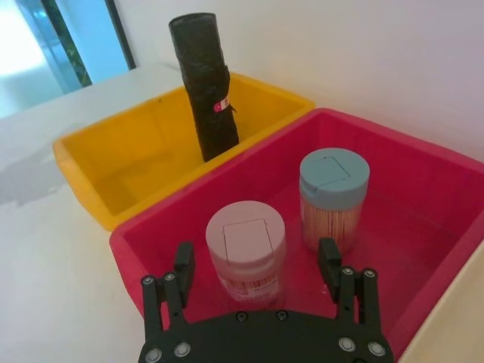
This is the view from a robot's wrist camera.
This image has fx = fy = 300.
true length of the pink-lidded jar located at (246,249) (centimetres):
7
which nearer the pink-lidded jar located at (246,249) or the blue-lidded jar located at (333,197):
pink-lidded jar
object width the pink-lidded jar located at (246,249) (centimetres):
5
